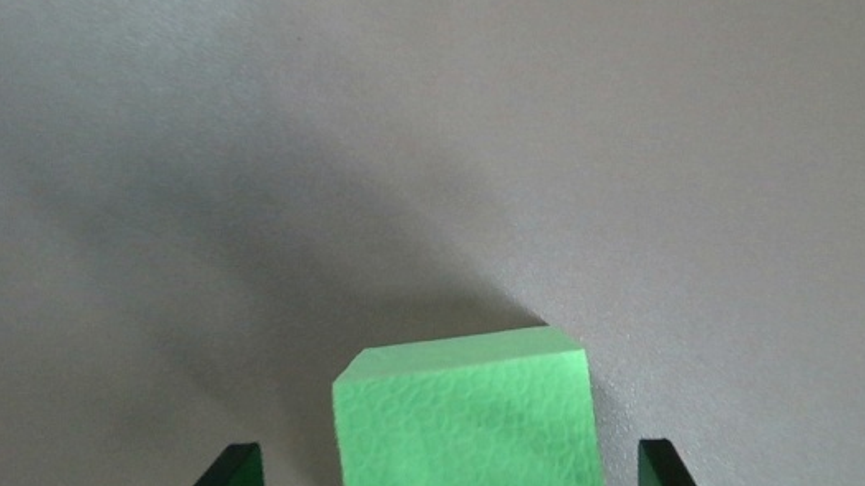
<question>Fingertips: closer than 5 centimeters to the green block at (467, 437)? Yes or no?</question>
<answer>yes</answer>
